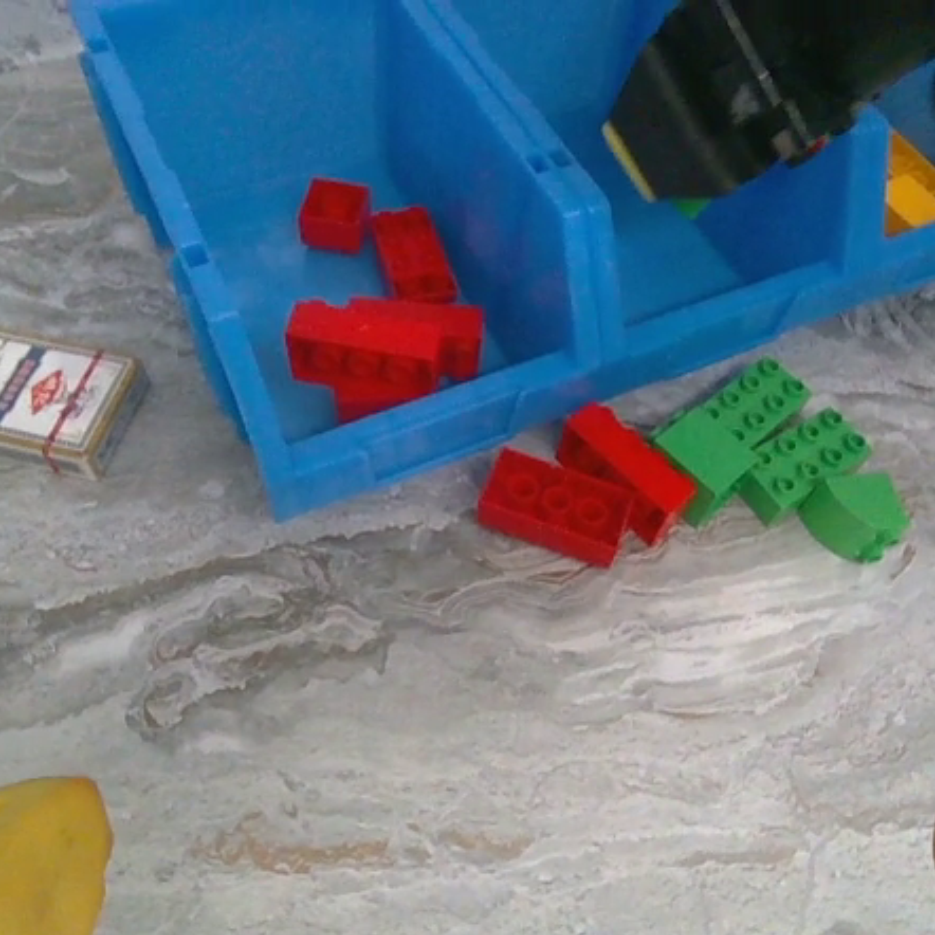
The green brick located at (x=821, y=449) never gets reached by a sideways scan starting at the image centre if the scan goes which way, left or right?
Left
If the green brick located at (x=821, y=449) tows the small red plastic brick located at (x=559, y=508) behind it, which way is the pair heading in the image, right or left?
Right
